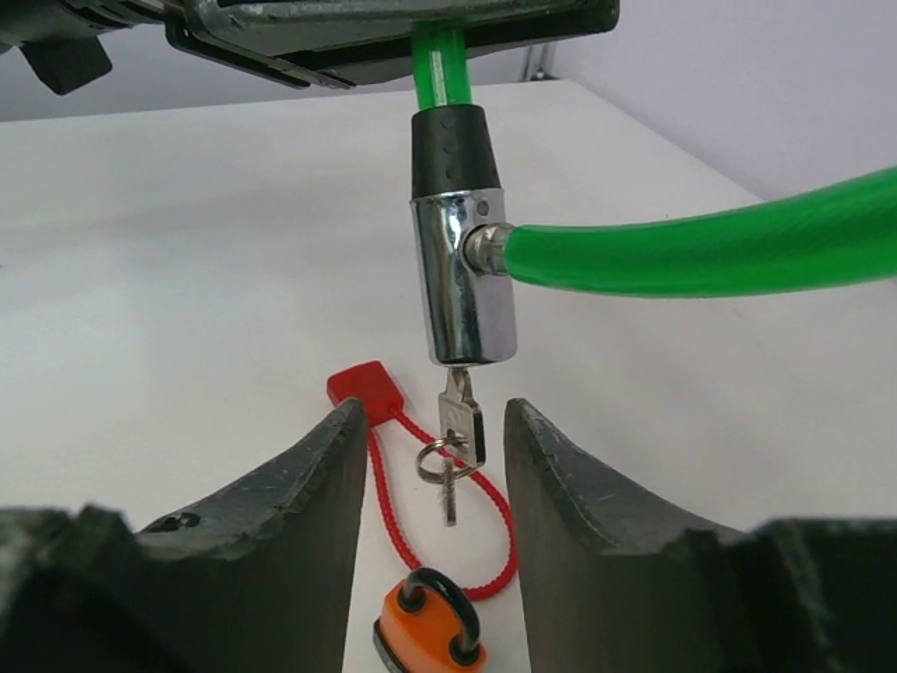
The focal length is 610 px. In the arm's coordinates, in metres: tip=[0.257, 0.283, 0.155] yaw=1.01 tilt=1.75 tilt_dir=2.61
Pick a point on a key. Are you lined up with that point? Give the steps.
Key: at (461, 419)
Where the gripper would land if it went straight down: (432, 409)
Offset right in the image ≈ 0.007 m
Offset up in the image ≈ -0.006 m
Image right, in the arm's axes = (cos(yaw), sin(yaw)) = (cos(1.01), sin(1.01)) = (0.532, 0.847)
Image up, in the arm's axes = (-sin(yaw), cos(yaw)) = (-0.847, 0.532)
Move = offset right * image right + offset up * image up = 0.007 * (0.532, 0.847) + (-0.006) * (-0.847, 0.532) = (0.009, 0.003) m
Goal = tip + move = (0.257, 0.283) + (0.009, 0.003) = (0.266, 0.286) m
Distance to move = sqrt(0.009^2 + 0.003^2) = 0.009 m
Lined up (within 0.02 m)? 0.009 < 0.02, so yes
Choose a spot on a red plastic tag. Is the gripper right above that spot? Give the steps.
Red plastic tag: at (379, 391)
Where the gripper would land if it went straight down: (432, 409)
Offset right in the image ≈ -0.017 m
Offset up in the image ≈ 0.129 m
Image right, in the arm's axes = (cos(yaw), sin(yaw)) = (cos(1.01), sin(1.01)) = (0.532, 0.847)
Image up, in the arm's axes = (-sin(yaw), cos(yaw)) = (-0.847, 0.532)
Move = offset right * image right + offset up * image up = -0.017 * (0.532, 0.847) + 0.129 * (-0.847, 0.532) = (-0.118, 0.054) m
Goal = tip + move = (0.257, 0.283) + (-0.118, 0.054) = (0.139, 0.337) m
Distance to move = sqrt((-0.118)^2 + 0.054^2) = 0.130 m
Lined up (within 0.02 m)? 0.130 >= 0.02, so no
